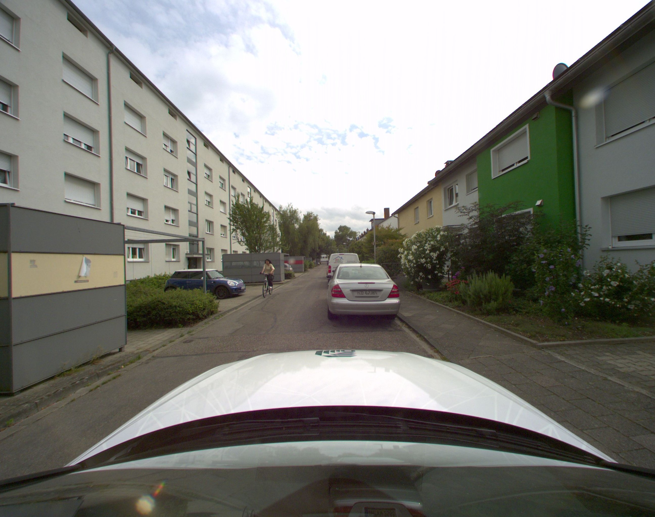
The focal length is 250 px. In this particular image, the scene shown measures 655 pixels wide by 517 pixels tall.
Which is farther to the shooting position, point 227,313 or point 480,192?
point 480,192

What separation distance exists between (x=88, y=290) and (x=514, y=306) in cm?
849

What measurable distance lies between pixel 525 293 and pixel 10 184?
60.3 ft

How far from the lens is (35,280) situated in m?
3.14

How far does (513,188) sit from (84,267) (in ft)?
37.5

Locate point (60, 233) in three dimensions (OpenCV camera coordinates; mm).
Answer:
(-3810, -324, 3433)

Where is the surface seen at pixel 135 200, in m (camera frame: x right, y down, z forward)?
(-12.71, -3.62, 15.84)

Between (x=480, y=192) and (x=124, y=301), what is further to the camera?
(x=480, y=192)

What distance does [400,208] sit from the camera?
70.9ft

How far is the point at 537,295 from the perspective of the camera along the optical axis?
4889 mm

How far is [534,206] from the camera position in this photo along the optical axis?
7.69 m

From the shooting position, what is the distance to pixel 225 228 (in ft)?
96.3

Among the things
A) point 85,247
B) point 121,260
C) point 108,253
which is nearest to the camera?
point 85,247

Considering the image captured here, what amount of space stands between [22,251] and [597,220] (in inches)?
444

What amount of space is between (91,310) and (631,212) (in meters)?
11.2

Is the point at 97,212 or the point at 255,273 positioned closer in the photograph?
the point at 97,212

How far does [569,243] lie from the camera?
552cm

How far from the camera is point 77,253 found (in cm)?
368

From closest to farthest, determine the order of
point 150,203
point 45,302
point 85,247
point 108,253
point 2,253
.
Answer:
point 2,253 → point 45,302 → point 85,247 → point 108,253 → point 150,203

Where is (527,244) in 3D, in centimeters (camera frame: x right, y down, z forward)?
(506, -32, 635)

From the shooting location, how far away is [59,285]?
11.2ft

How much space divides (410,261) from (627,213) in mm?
5500

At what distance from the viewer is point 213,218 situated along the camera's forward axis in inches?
1026
